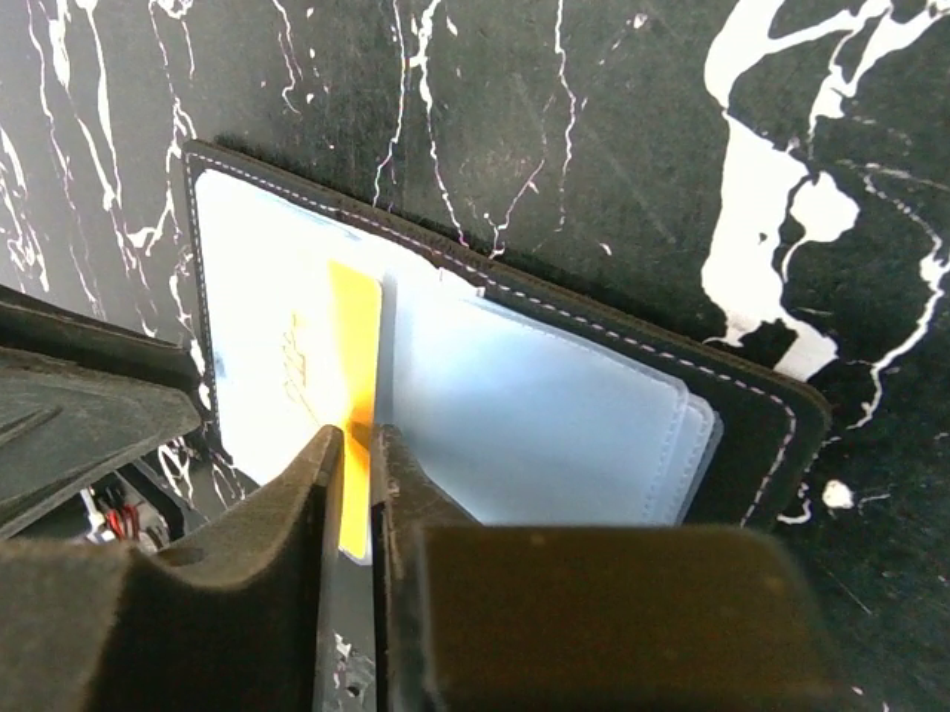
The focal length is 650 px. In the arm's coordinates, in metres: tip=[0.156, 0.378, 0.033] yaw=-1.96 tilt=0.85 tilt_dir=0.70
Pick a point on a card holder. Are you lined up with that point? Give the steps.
Card holder: at (567, 411)
Where the gripper would land if lowered straight down: (369, 429)
Gap right in the image ≈ 0.046 m
Gap up in the image ≈ 0.024 m
Image right, in the arm's axes = (cos(yaw), sin(yaw)) = (cos(-1.96), sin(-1.96)) = (-0.379, -0.925)
Image up, in the arm's axes = (-sin(yaw), cos(yaw)) = (0.925, -0.379)
Move = gap right × image right + gap up × image up = 0.046 × (-0.379, -0.925) + 0.024 × (0.925, -0.379) = (0.005, -0.052) m
Goal = tip + move = (0.156, 0.378) + (0.005, -0.052) = (0.161, 0.326) m
Distance to move = √(0.005² + (-0.052)²) = 0.052 m
Lined up (within 0.02 m)? 0.052 ≥ 0.02, so no
